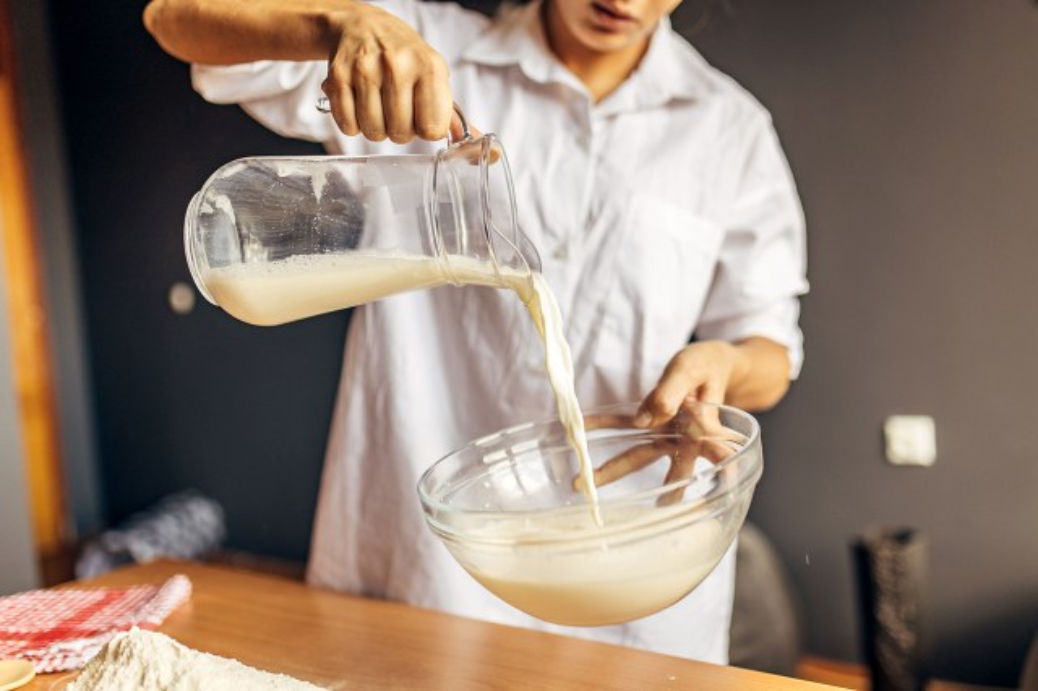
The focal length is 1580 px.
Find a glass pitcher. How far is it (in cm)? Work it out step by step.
Pixel: (356, 231)
Edge pixels: (187, 247), (514, 214)
Apparent span = √((514 − 187)² + (247 − 214)²) = 329 px
Actual span ≈ 23.9 cm
Distance from the camera = focal length × actual span / apparent span = 1580 × 23.9 / 329 = 114.8 cm
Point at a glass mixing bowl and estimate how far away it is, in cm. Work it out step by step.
Pixel: (636, 508)
Edge pixels: (438, 534), (756, 482)
Apparent span = √((756 − 438)² + (534 − 482)²) = 322 px
Actual span ≈ 22.1 cm
Distance from the camera = focal length × actual span / apparent span = 1580 × 22.1 / 322 = 108.4 cm
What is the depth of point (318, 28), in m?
1.237
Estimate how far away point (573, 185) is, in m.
1.522
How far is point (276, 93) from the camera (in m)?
1.423
